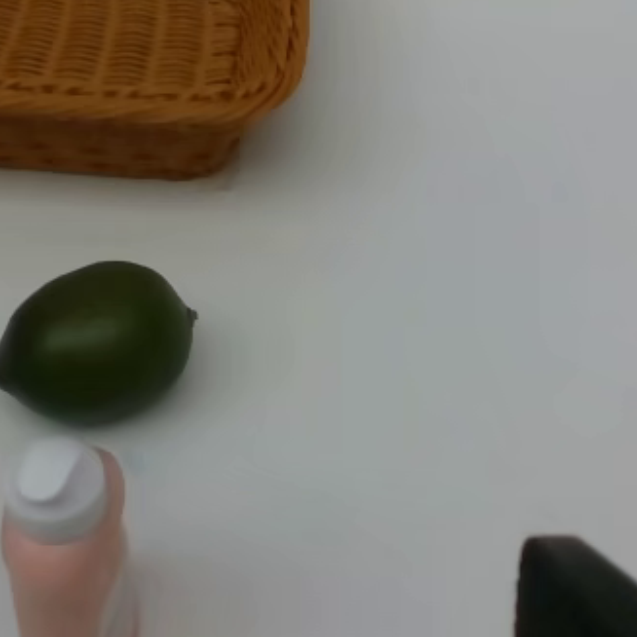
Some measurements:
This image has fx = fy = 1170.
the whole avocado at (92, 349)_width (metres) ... 0.064
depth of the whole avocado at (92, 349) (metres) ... 0.420
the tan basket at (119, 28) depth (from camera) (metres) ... 0.601
